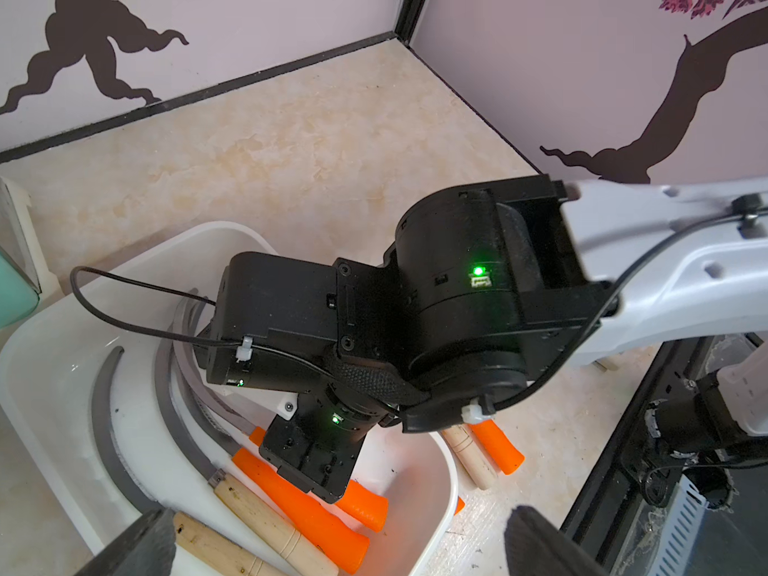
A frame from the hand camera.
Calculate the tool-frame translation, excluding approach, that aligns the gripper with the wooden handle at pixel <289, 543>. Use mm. 40 millimeters to the left, 220 millimeters down.
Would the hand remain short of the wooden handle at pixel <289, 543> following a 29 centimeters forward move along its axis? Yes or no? No.
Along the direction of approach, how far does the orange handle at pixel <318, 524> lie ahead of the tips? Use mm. 158 millimeters.
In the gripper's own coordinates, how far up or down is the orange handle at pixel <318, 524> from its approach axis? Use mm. 216 millimeters down.
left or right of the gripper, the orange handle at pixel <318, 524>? Left.
